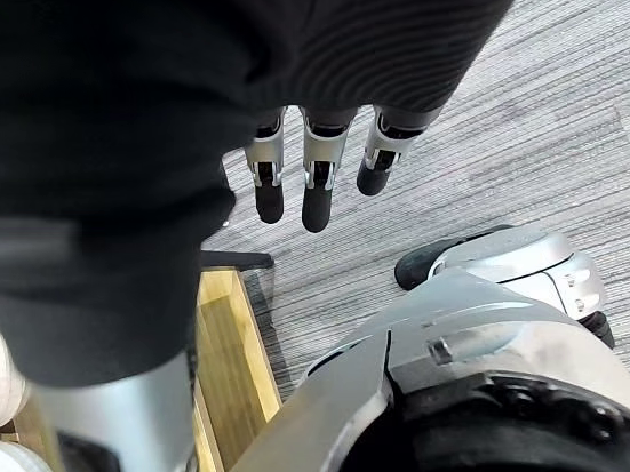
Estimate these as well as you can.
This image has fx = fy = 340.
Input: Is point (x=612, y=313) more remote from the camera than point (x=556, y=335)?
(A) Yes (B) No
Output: A
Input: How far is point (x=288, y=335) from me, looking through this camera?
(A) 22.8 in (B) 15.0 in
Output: A
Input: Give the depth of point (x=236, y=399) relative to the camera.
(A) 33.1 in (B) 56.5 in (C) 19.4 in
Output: C
